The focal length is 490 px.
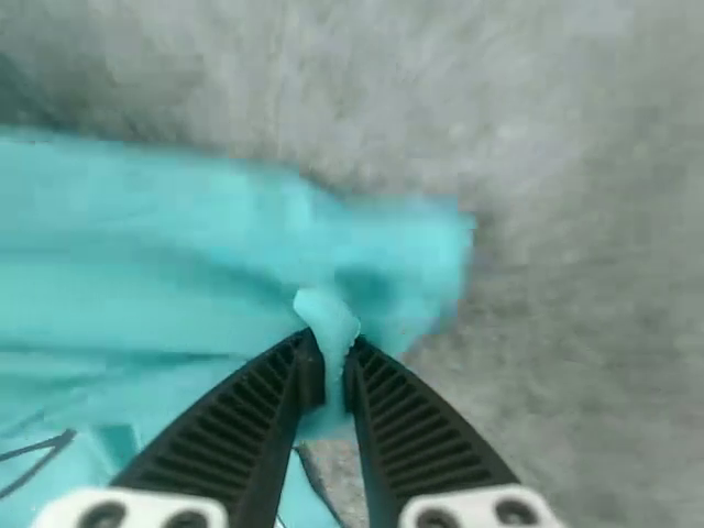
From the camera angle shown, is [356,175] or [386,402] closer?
[386,402]

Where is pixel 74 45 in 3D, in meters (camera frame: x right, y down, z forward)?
(-0.079, -0.060, 0.137)

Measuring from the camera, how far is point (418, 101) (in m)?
0.146

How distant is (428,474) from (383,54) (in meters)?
0.113

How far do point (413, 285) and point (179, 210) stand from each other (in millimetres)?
69

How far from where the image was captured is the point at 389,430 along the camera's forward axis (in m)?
0.096

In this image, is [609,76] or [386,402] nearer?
[386,402]

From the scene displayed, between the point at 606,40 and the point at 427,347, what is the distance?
107 mm

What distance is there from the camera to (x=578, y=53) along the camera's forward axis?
0.146 m

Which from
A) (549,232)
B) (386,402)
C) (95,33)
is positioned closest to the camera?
(386,402)

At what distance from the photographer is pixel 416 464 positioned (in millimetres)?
87

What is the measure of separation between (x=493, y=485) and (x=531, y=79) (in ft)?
0.379

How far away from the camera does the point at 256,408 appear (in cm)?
10.3

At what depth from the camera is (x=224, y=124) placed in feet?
0.469

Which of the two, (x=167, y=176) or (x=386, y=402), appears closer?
(x=386, y=402)

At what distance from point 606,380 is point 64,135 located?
0.187 metres

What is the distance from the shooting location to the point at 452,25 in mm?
143

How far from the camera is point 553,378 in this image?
0.549 ft

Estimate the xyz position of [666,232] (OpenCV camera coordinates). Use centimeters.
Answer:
(9.7, -1.0, 16.0)

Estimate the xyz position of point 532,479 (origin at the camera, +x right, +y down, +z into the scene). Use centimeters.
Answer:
(6.0, 7.6, 17.6)

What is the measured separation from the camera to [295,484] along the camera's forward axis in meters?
0.172

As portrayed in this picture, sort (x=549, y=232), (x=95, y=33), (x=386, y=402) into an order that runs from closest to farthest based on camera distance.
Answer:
(x=386, y=402), (x=95, y=33), (x=549, y=232)

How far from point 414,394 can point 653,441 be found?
0.397 ft
